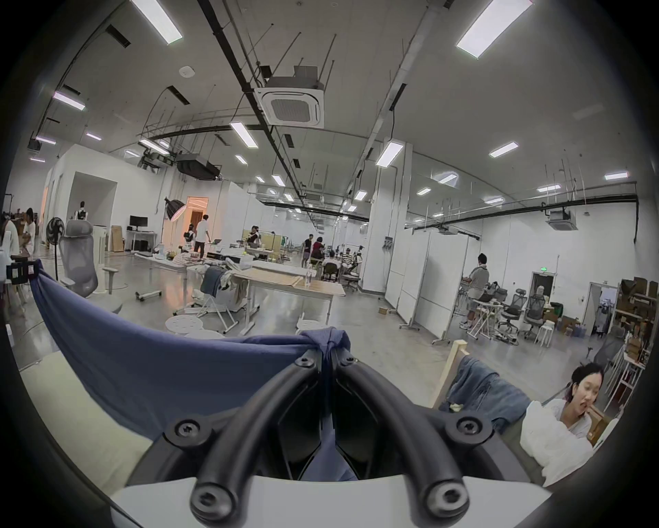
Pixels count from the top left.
[request] How far does the camera sit from point (339, 136)? No need to be exact.
[reply] ~5.5 meters
[request] Which sits further from the lens, point (319, 198) or point (472, 308)?
[reply] point (319, 198)
[request] How far does the camera sit from point (403, 304)? No need to be exact.
[reply] ~3.8 meters
[request] Depth reading at point (491, 341)? No need to be exact.
[reply] ~2.8 meters
[request] camera to point (218, 138) distance pls
No need to be exact.
[reply] ~5.2 meters
